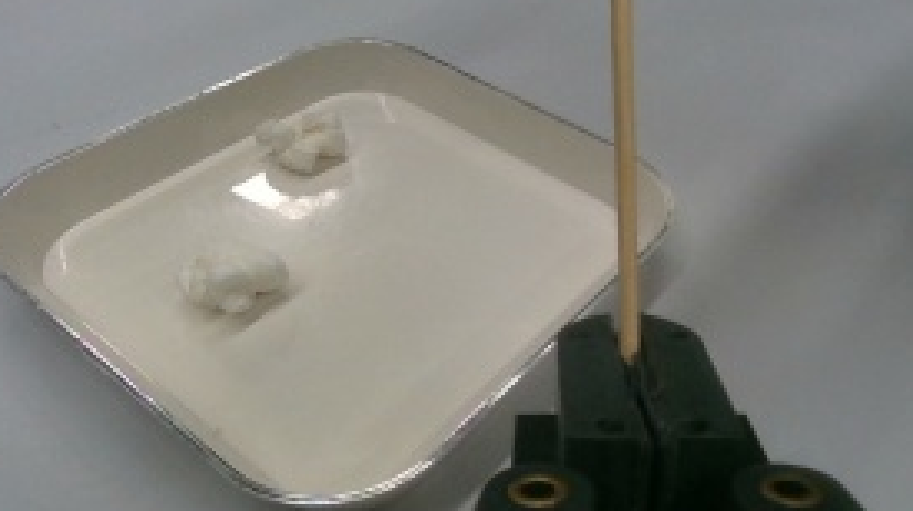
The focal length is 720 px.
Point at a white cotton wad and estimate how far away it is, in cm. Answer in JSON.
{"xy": [237, 273], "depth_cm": 18.6}
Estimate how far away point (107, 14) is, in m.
0.298
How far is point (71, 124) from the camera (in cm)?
24.7
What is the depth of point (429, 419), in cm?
17.9
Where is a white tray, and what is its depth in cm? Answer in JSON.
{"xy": [443, 243], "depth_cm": 22.0}
